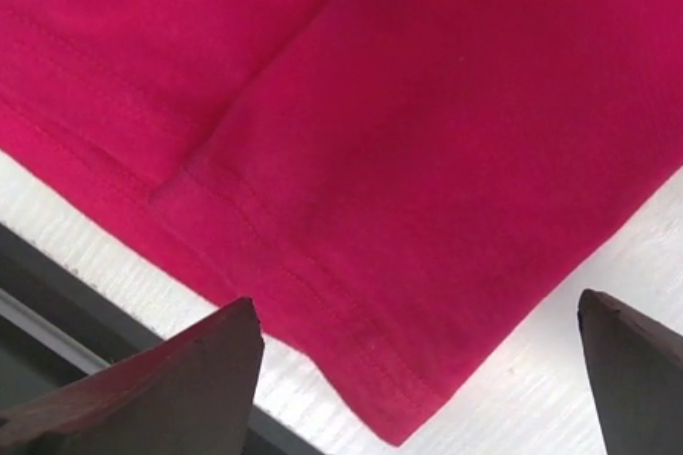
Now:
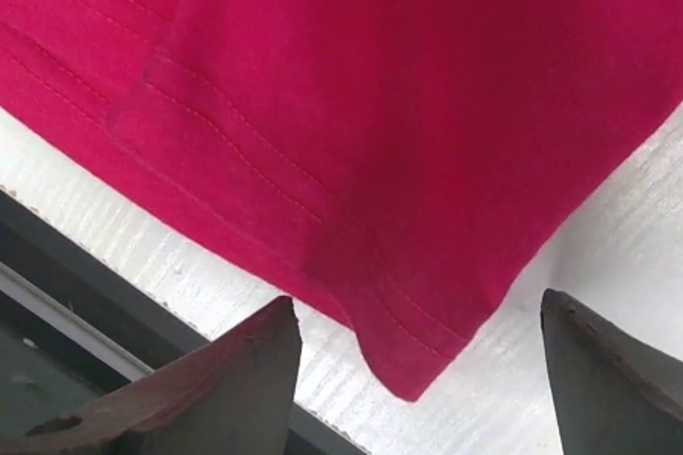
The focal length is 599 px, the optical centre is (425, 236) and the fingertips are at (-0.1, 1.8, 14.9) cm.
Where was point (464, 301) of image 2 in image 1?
[444, 363]
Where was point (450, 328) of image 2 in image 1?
[429, 386]
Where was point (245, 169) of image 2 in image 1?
[256, 244]
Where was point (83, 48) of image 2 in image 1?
[142, 155]
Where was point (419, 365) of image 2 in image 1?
[402, 415]
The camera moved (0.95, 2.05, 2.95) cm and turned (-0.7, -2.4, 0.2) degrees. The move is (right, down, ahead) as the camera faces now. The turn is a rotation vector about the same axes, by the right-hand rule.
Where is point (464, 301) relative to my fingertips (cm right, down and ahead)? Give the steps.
In image 1: (444, 363)
Lens distortion: small
Corrected for the turn = (444, 363) rotated by (0.7, 2.4, -0.2) degrees = (470, 356)
Parallax in y = 356 − 301 = 55 px
Pixels from centre = 356 − 236 = 120 px
Depth = (focal length × move down − pixels from centre × move ahead) / parallax = (599 × 2.05 − 120 × 2.95) / 55 = (1227.95 − 354) / 55 = 873.95 / 55 = 15.9 cm
Right of the camera = (x − centre x) × depth / focal length = (464 − 425) × 15.9 / 599 = 1.0 cm
Down from the camera = (y − centre y) × depth / focal length = (301 − 236) × 15.9 / 599 = 1.7 cm
Offset = (right, down, depth) − fingertips = (1.0, 1.7, 15.9) − (-0.1, 1.8, 14.9) = (1.1, -0.1, 1.0) cm
Between the fingers? maybe
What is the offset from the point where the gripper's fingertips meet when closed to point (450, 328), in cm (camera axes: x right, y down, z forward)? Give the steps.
In image 1: (429, 386)
Lens distortion: small
Corrected for the turn = (429, 386) rotated by (0.7, 2.4, -0.2) degrees = (455, 378)
Parallax in y = 378 − 328 = 50 px
Pixels from centre = 378 − 236 = 142 px
Depth = (focal length × move down − pixels from centre × move ahead) / parallax = (599 × 2.05 − 142 × 2.95) / 50 = (1227.95 − 418.9) / 50 = 809.05 / 50 = 16.2 cm
Right of the camera = (x − centre x) × depth / focal length = (450 − 425) × 16.2 / 599 = 0.7 cm
Down from the camera = (y − centre y) × depth / focal length = (328 − 236) × 16.2 / 599 = 2.5 cm
Offset = (right, down, depth) − fingertips = (0.7, 2.5, 16.2) − (-0.1, 1.8, 14.9) = (0.8, 0.7, 1.3) cm
Between the fingers? maybe
